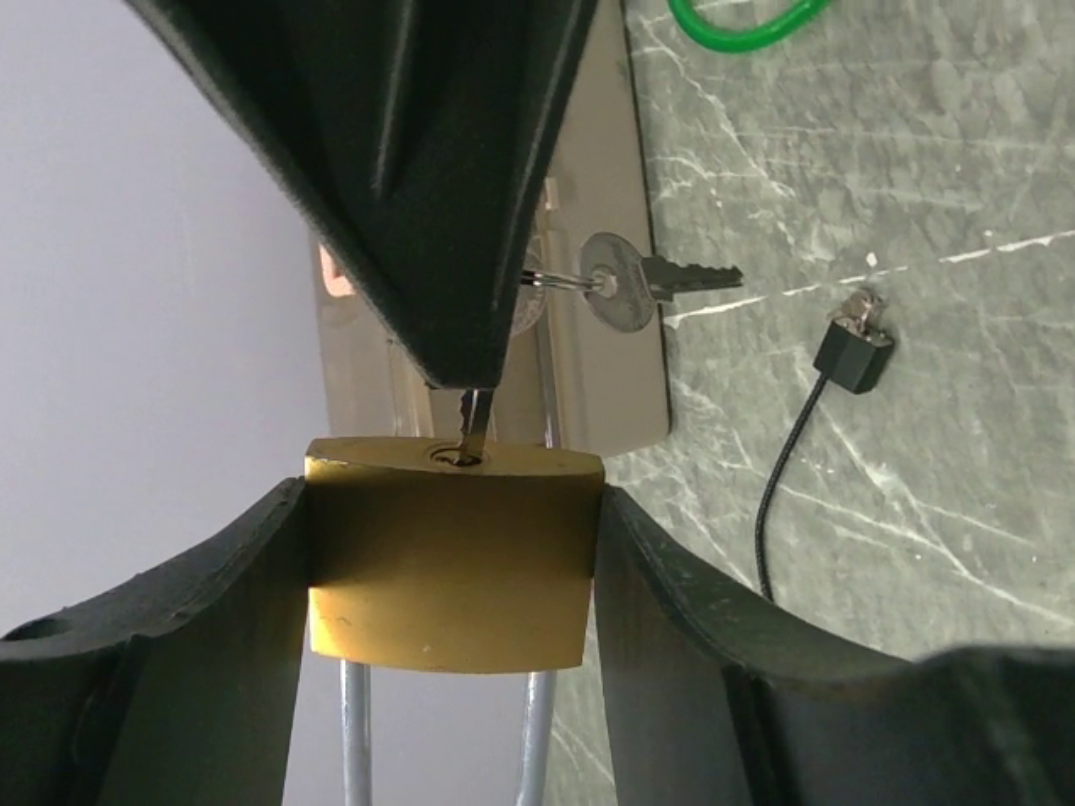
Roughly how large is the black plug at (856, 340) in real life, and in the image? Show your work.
True size ≈ 5.1 cm
Endpoints: (836, 383), (878, 298)
Apparent size = √((878 - 836)² + (383 - 298)²) = 95 px
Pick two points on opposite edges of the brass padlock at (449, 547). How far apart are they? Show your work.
True size ≈ 4.4 cm
Endpoints: (441, 671), (456, 455)
Apparent size = √((456 - 441)² + (671 - 455)²) = 217 px
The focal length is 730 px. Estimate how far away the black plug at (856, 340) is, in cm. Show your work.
Depth = focal length × true size / apparent size = 730 × 5.1 / 95 = 39.2 cm
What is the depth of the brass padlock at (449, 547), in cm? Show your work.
Depth = focal length × true size / apparent size = 730 × 4.4 / 217 = 14.8 cm
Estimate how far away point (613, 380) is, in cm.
52.2
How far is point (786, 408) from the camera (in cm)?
46.2
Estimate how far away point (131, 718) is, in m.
0.065
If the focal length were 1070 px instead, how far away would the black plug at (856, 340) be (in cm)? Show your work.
Depth = focal length × true size / apparent size = 1070 × 5.1 / 95 = 57.4 cm
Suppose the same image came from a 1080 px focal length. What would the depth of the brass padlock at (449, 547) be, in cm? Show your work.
Depth = focal length × true size / apparent size = 1080 × 4.4 / 217 = 21.9 cm
